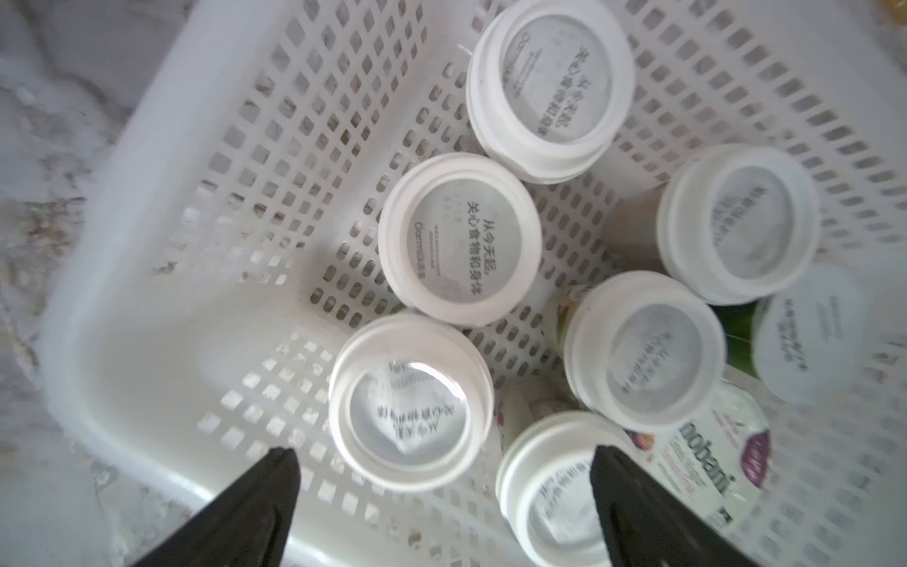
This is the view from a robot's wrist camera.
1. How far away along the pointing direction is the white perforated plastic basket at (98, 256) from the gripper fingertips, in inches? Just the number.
1.0
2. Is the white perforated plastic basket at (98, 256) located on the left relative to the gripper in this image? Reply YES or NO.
YES.
